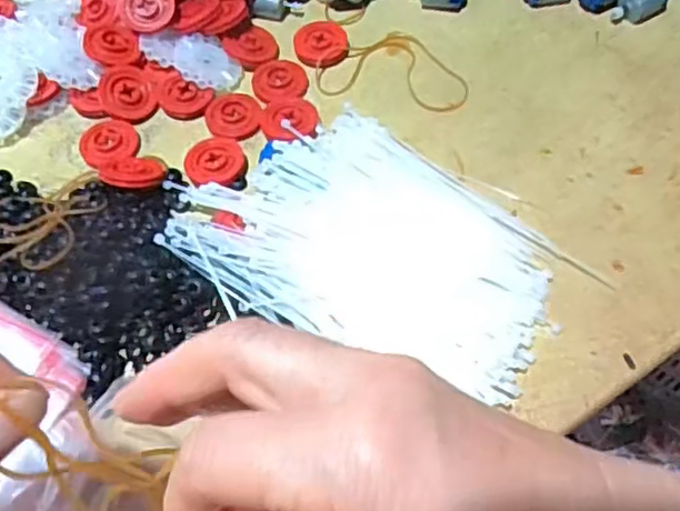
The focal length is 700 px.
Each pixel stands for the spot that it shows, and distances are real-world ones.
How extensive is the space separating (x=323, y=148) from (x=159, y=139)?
0.328 feet

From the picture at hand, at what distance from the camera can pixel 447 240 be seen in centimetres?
35.1

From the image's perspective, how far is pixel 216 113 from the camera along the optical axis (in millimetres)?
402

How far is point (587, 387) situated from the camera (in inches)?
12.32

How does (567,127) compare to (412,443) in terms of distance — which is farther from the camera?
(567,127)

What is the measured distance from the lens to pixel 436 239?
0.351 meters

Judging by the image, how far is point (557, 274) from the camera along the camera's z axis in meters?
0.343

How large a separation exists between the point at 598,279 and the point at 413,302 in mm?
91

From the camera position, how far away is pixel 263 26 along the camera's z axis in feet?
1.443

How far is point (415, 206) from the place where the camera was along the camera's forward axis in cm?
36.0

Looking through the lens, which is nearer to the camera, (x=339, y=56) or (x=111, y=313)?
(x=111, y=313)

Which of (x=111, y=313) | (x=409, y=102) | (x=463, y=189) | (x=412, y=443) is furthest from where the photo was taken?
(x=409, y=102)

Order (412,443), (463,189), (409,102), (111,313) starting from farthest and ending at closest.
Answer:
1. (409,102)
2. (463,189)
3. (111,313)
4. (412,443)

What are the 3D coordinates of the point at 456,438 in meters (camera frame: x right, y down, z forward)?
(0.028, 0.043, 0.167)

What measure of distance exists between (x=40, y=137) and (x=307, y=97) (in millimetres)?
156

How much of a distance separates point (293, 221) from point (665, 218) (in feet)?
0.619

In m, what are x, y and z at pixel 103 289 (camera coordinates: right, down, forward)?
(-0.112, 0.016, 0.332)

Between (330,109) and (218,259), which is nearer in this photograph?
(218,259)

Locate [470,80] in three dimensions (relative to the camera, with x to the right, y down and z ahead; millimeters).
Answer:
(77, -103, 411)

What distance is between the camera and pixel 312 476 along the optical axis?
160 mm

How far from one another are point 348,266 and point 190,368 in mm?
154

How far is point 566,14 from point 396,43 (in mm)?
107

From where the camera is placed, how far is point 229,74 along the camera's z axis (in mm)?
416
